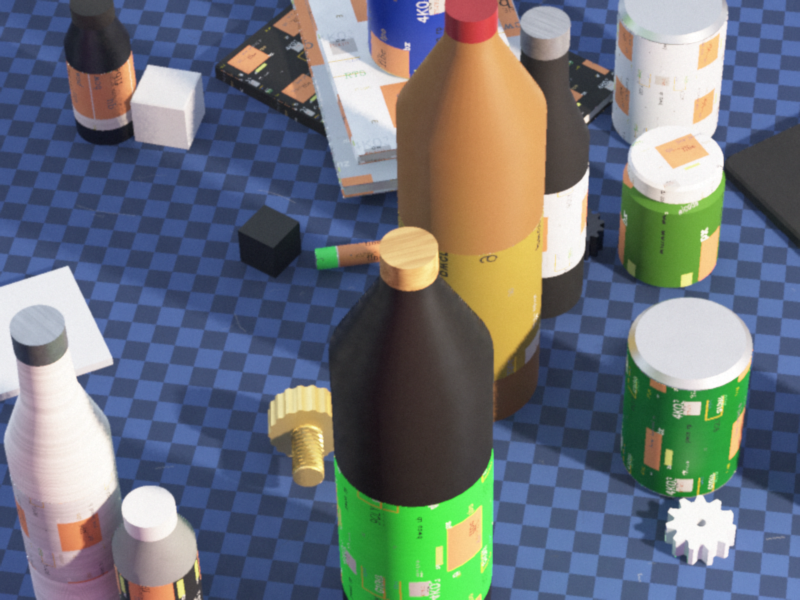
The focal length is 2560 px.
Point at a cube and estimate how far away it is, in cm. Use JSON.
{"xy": [168, 107], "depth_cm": 177.4}
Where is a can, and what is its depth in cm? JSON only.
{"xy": [668, 65], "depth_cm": 172.2}
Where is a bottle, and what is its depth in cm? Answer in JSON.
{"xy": [100, 72], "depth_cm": 175.5}
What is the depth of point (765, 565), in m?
1.543
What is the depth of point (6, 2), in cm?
191.4
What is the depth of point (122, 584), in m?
1.475
